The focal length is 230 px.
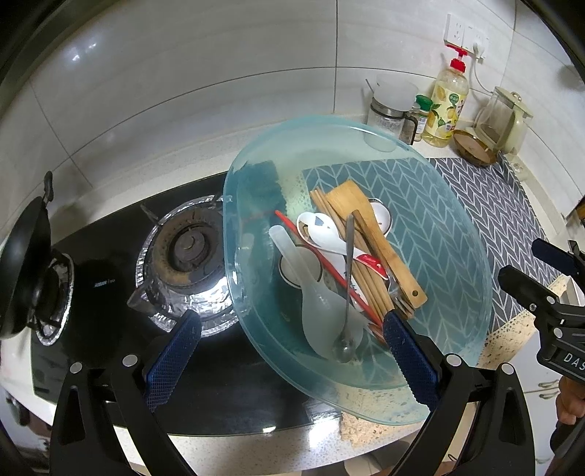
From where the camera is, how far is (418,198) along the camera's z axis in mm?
343

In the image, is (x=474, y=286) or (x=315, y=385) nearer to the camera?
(x=315, y=385)

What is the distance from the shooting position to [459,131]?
0.415 m

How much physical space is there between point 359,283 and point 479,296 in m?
0.208

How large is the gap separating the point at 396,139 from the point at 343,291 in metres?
0.213

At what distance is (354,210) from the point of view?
0.944 feet

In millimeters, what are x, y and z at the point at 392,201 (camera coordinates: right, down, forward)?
(165, -76, 341)

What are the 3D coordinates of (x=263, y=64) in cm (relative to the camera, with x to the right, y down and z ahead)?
(-5.1, -32.1, 29.6)

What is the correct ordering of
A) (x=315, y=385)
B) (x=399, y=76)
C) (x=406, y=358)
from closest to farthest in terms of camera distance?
(x=406, y=358) → (x=315, y=385) → (x=399, y=76)

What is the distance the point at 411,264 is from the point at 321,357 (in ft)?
0.585

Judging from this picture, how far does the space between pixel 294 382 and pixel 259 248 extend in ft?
0.605

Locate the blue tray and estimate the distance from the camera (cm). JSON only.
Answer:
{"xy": [457, 234], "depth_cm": 30.5}

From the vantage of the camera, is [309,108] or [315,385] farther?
[309,108]

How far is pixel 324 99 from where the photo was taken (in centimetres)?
38.4

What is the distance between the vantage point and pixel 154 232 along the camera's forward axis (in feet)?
1.061

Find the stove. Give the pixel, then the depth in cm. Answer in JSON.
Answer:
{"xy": [183, 252], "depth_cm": 27.3}

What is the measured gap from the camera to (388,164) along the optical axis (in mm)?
382

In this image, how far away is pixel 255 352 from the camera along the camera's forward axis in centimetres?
24.0

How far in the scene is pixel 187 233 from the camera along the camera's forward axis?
28.8 cm
